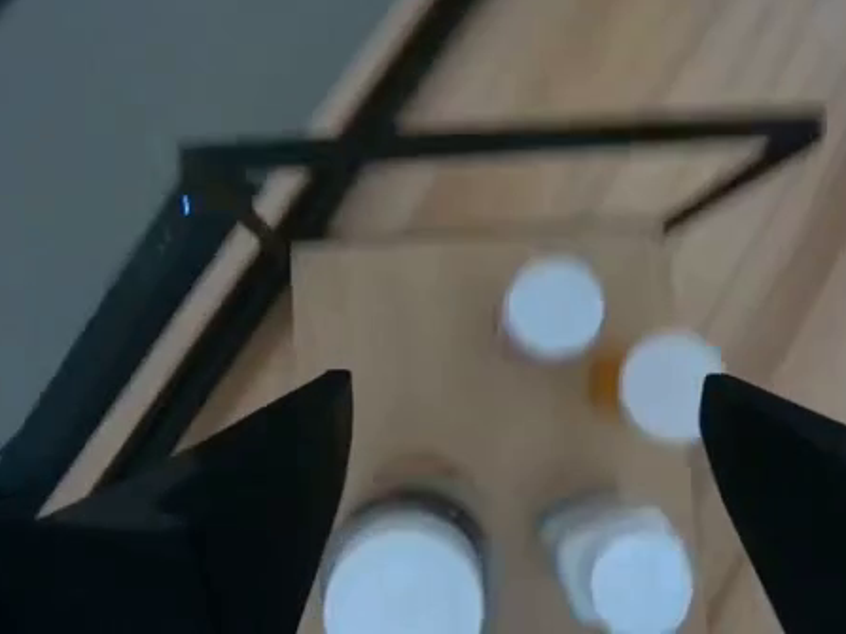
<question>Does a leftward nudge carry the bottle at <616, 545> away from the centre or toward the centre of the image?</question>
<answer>toward the centre</answer>
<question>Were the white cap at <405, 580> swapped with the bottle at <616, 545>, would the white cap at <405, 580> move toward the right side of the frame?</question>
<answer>yes</answer>
